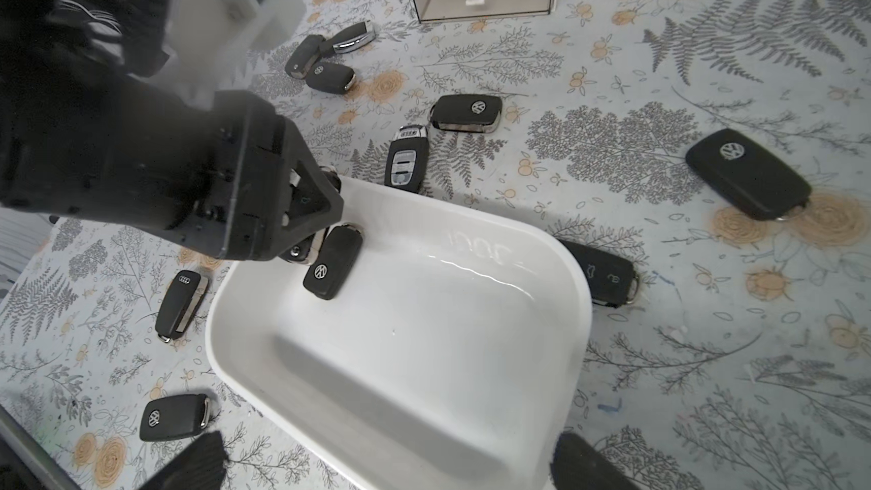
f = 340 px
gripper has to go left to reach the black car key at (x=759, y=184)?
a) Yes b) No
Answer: b
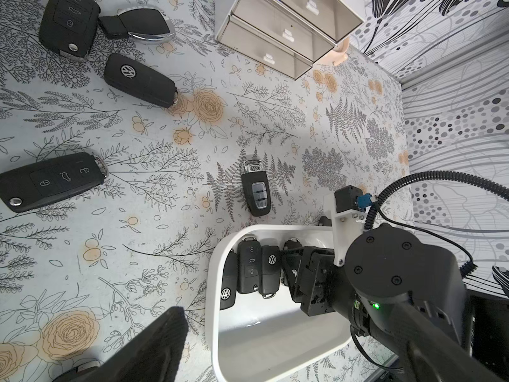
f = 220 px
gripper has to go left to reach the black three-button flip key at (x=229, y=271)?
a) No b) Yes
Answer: b
